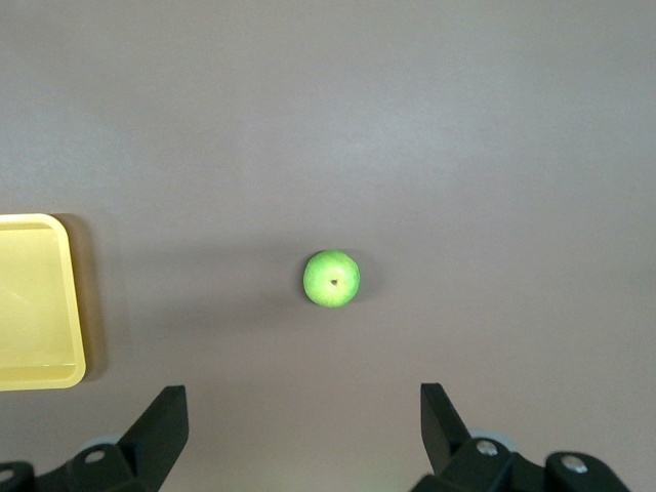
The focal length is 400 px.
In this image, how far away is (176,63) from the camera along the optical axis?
53.7 centimetres

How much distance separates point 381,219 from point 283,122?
0.639 ft

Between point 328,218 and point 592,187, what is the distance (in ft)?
1.26

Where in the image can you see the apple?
(330,278)

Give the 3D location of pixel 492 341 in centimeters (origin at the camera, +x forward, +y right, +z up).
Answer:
(60.7, 24.9, -14.5)

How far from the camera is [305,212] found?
22.57 inches

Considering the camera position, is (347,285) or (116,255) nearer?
(347,285)

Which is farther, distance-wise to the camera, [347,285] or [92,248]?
[92,248]

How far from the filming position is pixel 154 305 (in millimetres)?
598

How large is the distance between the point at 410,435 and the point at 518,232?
1.182 ft

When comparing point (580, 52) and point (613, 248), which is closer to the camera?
point (580, 52)

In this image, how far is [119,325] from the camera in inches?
23.71

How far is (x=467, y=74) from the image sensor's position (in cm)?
53.8

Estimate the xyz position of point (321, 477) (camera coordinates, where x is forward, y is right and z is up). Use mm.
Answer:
(649, -15, -378)

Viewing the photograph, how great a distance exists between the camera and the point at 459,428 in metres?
0.12

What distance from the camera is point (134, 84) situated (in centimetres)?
54.2

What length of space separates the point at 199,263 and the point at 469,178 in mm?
412

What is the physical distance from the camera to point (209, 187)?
1.859ft
